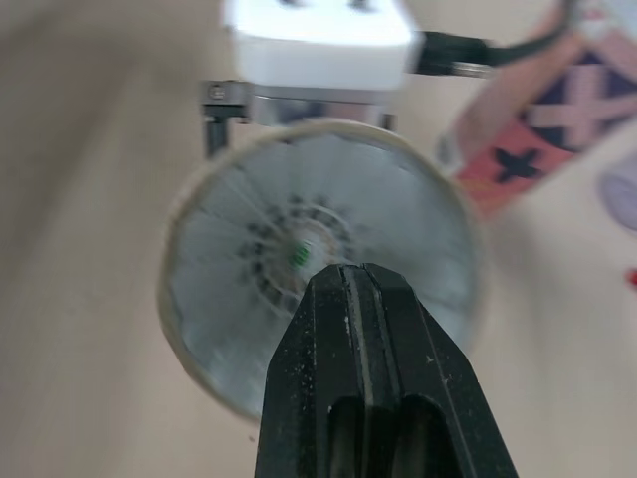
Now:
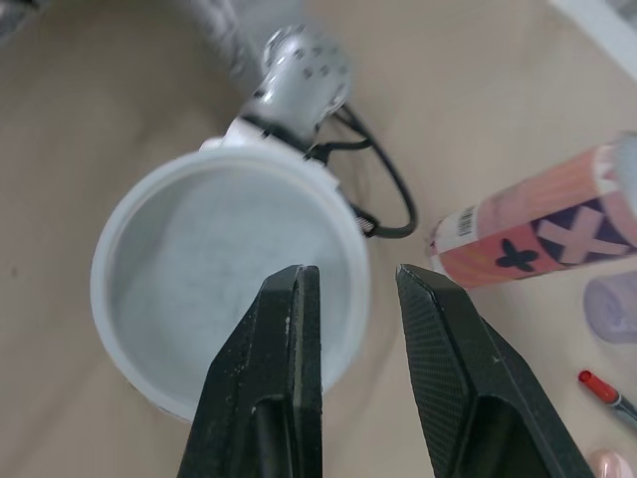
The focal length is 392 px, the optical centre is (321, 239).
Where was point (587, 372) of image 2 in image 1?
[633, 271]
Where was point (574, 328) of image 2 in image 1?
[602, 228]
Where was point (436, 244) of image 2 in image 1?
hidden
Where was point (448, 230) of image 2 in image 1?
hidden
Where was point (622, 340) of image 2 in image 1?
out of view
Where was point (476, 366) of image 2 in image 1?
on the gripper
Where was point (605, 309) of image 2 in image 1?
[627, 197]
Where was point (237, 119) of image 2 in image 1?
moved
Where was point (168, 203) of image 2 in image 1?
moved
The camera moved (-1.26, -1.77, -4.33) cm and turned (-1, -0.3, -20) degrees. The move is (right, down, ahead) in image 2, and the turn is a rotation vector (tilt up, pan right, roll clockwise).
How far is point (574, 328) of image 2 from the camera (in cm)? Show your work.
Match in image 1: (602, 228)
Lens distortion: small
With the camera's turn undone = (602, 228) rotated by (1, 0.3, 20) degrees = (593, 319)
Disparity in x = 593 - 574 = 19 px
Pixels from centre = 593 - 321 = 272 px
Depth = (focal length × move right - pixels from centre × move ahead) / disparity = (392 × (-1.26) - 272 × (-4.33)) / 19 = (-493.92 - (-1177.76)) / 19 = 683.84 / 19 = 36.0 cm
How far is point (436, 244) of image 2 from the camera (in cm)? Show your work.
Match in image 1: hidden, so can't triangulate
Depth ≈ 31.2 cm
